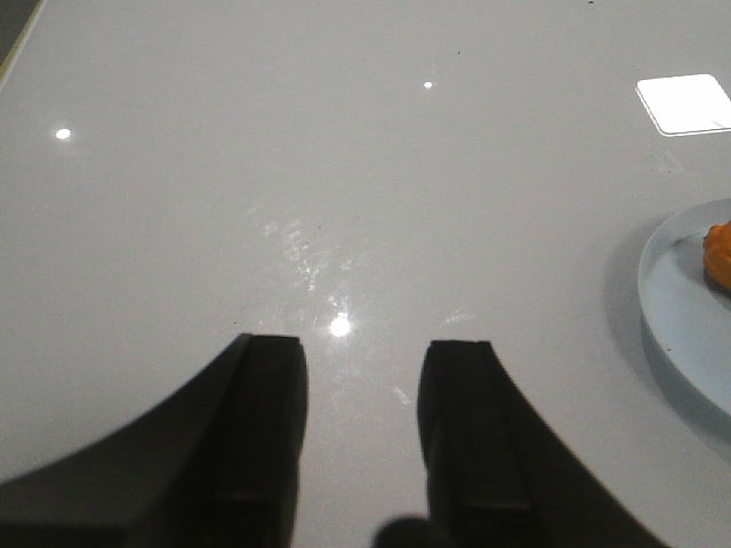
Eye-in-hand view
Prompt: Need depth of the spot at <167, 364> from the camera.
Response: Roughly 37.2 centimetres.

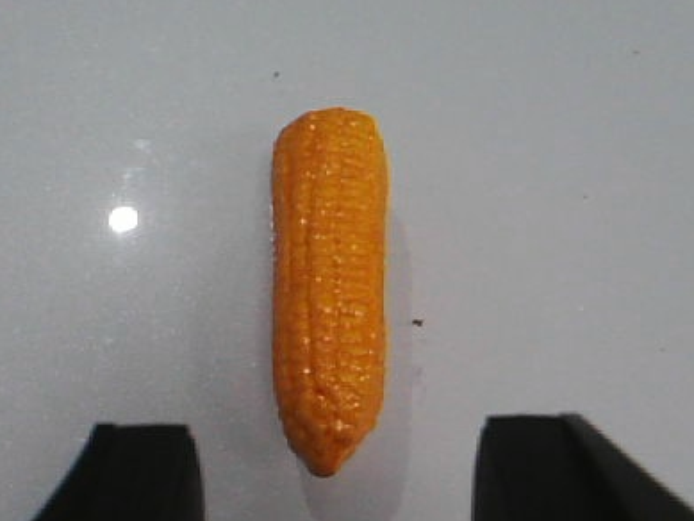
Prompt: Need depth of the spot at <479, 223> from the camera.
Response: Roughly 35.6 centimetres.

